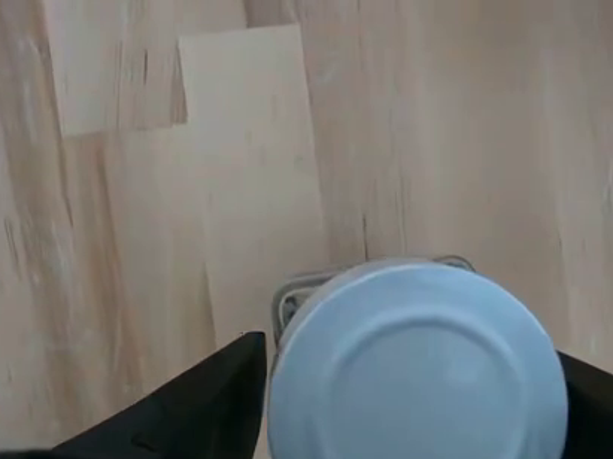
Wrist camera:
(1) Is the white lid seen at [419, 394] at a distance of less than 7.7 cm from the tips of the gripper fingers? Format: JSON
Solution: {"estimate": true}
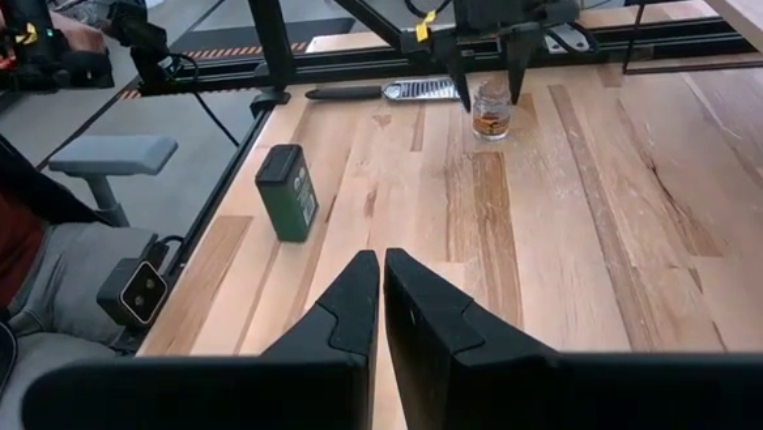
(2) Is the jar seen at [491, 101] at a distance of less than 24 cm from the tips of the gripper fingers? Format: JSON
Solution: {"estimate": false}
